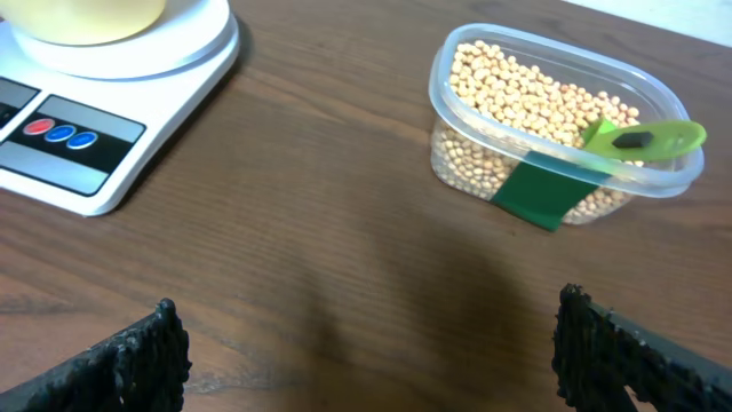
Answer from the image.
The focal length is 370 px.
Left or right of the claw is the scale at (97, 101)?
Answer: Left
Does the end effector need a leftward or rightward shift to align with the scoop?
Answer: Right
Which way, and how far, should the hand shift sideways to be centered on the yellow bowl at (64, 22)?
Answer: Left: 17.3 cm
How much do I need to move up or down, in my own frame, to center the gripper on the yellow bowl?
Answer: Up: 7.8 cm
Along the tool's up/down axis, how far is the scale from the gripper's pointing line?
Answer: Up: 3.4 cm
